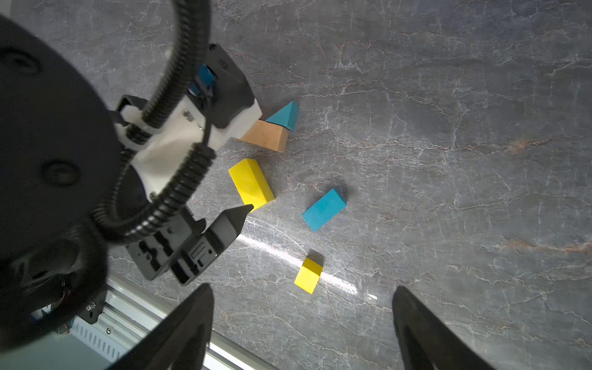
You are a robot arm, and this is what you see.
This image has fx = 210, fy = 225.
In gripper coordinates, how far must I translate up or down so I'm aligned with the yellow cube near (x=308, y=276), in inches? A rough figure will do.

down by 5 inches

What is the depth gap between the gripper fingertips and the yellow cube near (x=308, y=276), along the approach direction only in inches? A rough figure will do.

5 inches

